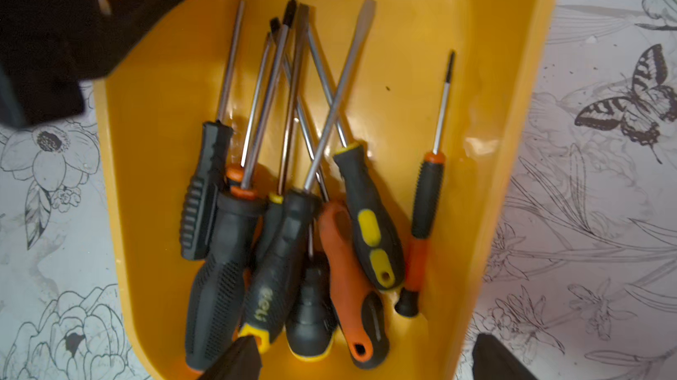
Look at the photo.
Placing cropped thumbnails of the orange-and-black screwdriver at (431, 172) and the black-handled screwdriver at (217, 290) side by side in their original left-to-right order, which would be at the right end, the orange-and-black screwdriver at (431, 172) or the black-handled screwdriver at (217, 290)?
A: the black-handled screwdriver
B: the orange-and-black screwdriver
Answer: B
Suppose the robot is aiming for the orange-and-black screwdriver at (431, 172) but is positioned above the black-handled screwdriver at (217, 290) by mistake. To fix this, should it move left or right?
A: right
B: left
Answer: A
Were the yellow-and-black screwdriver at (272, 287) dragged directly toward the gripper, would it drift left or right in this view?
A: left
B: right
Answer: B
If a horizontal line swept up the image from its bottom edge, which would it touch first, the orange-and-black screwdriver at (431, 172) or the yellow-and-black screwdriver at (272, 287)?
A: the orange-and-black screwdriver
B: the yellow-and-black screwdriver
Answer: B
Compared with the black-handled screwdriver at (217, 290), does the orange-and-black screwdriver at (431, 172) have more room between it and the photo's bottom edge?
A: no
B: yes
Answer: B
